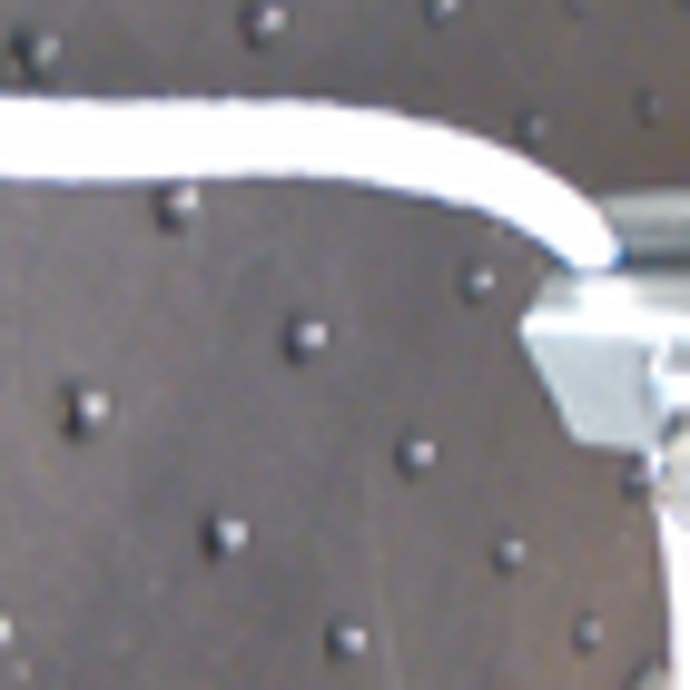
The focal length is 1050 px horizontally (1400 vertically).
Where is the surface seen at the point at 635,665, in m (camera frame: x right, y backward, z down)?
(0.054, -0.187, 0.045)

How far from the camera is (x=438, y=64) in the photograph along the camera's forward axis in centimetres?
16.0

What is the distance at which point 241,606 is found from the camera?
13.9 centimetres

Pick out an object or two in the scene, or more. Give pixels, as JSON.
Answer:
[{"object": "cable", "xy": [182, 142]}]

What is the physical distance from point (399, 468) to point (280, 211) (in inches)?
1.34

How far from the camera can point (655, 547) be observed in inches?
7.49

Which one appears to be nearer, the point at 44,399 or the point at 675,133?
the point at 44,399

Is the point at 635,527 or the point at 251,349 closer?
the point at 251,349

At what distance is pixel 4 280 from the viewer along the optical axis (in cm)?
12.1

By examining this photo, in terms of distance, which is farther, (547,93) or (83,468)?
(547,93)

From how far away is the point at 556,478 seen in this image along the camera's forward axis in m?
0.174

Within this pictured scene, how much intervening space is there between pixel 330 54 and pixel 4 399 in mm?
60

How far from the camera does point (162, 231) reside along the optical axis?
0.437 feet

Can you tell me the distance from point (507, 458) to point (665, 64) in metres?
0.070

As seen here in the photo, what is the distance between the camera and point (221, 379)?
13.8 centimetres

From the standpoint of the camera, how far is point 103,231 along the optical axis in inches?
5.05

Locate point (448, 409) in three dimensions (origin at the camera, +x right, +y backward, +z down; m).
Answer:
(0.016, -0.160, 0.007)
